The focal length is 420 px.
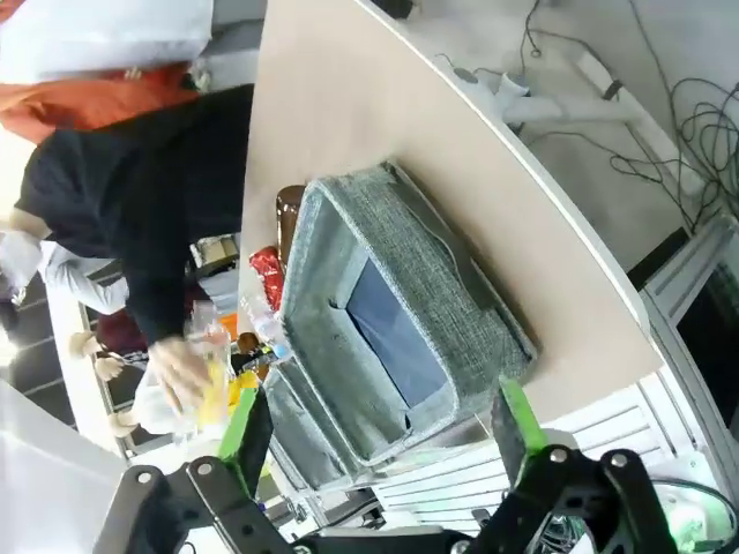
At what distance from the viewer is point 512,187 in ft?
0.909

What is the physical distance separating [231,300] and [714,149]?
234.3cm

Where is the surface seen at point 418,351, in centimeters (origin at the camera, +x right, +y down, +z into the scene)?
(5.2, 7.0, 43.4)

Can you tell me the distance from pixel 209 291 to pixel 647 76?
2205 mm

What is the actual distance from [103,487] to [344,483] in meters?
4.768

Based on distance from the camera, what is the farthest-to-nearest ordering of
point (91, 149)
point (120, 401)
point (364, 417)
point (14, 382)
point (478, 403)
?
1. point (120, 401)
2. point (14, 382)
3. point (91, 149)
4. point (364, 417)
5. point (478, 403)

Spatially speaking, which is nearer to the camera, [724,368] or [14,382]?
[724,368]

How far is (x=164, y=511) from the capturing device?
0.276 feet

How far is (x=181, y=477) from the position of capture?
0.091m

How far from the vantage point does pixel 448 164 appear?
32.2cm

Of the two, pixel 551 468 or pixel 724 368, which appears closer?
pixel 551 468

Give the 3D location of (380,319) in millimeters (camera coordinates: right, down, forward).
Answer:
(13, 40, 481)

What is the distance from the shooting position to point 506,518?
0.074 metres

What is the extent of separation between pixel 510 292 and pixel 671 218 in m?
0.800

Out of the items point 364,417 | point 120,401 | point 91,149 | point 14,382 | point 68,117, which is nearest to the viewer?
point 364,417

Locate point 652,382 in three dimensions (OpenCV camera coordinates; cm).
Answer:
(28.7, 9.9, 34.4)

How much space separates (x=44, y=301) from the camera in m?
4.473

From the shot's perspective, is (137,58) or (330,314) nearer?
(330,314)

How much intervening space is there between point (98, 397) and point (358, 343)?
614.5 centimetres

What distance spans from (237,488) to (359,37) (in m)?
0.393

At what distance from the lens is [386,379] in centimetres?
51.7

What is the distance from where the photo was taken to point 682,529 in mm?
292

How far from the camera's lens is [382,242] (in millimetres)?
301
